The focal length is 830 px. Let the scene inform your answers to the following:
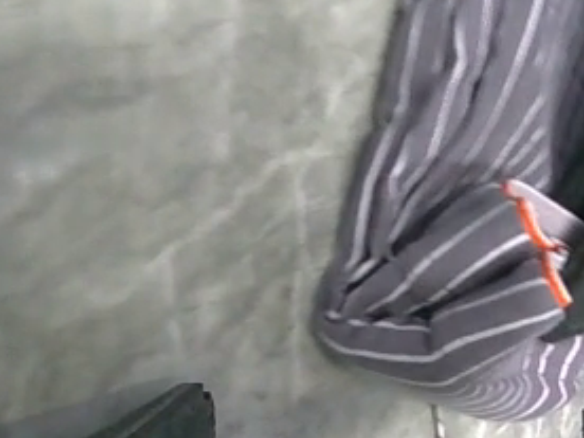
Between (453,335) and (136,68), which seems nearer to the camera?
(136,68)

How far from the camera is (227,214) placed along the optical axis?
0.538ft

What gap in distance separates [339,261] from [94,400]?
0.06 metres

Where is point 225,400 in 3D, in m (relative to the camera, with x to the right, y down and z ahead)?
(-0.013, 0.036, 0.165)

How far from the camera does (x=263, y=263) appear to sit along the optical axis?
0.17 meters

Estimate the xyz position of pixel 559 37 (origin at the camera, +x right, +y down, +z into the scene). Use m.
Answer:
(0.069, -0.047, 0.211)

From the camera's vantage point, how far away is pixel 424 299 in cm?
17.8

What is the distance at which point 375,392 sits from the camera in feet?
0.63

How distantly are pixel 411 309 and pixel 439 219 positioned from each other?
22mm

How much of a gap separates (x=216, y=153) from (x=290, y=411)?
5.6 centimetres

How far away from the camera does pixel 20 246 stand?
139mm

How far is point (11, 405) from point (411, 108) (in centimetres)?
10.4

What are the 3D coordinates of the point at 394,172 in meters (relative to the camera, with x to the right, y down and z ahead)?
(0.023, -0.010, 0.186)

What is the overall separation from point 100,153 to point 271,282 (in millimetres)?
44

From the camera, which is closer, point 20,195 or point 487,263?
point 20,195

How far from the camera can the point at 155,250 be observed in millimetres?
154

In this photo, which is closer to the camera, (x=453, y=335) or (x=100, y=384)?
(x=100, y=384)

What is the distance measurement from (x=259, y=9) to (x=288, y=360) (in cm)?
7.0

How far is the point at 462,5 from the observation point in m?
0.20

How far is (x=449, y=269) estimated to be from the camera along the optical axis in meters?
0.17

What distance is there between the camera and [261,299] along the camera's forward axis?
169mm
